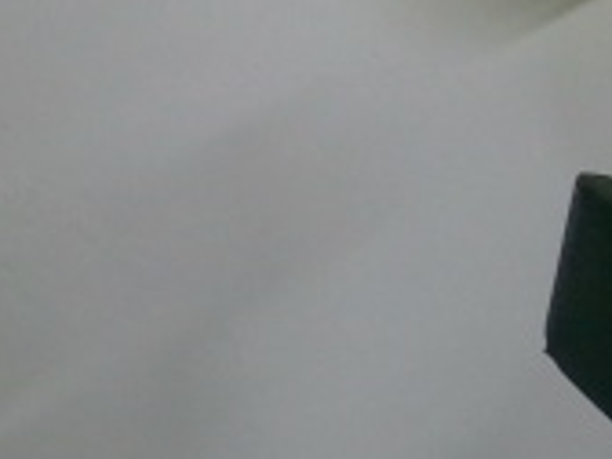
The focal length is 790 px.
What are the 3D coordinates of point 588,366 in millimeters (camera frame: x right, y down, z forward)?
(35, 17, 105)

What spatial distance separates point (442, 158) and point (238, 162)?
54mm

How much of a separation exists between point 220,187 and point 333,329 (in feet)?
0.141

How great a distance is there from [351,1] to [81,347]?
120 millimetres

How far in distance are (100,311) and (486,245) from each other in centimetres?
9.7

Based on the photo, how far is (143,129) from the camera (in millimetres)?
190

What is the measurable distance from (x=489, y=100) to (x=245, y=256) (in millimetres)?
83

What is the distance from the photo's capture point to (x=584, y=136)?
0.227m

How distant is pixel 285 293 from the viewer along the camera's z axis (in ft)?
0.608

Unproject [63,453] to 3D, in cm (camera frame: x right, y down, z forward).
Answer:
(-5.0, 4.7, 15.8)

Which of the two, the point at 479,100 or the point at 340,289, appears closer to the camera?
the point at 340,289

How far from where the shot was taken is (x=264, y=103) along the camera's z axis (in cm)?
20.2

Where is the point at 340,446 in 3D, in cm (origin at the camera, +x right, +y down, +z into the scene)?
(0.7, 4.8, 17.6)

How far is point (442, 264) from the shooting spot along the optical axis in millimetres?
200

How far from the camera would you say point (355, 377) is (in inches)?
7.21

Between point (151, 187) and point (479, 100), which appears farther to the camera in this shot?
point (479, 100)

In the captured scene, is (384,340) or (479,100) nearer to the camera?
(384,340)

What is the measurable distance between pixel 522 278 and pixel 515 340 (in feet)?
0.053

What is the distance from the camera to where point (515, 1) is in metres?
0.237

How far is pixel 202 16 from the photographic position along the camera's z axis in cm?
20.6

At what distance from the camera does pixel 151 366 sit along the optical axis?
170 mm
